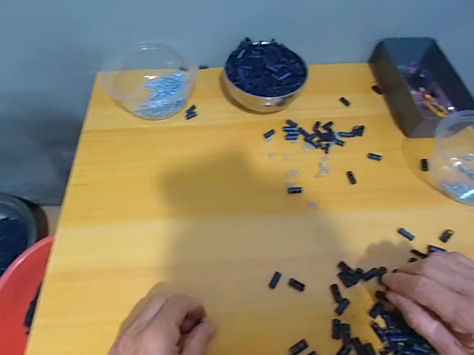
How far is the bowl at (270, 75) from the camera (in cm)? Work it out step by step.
Opposite edges: (229, 53), (295, 97)
True span ≈ 12.3 cm
Span in pixels = √((295 − 229)² + (97 − 53)²) = 79 px
Focal length ≈ 290 px
Depth = focal length × true span / span in pixels = 290 × 12.3 / 79 = 45.2 cm
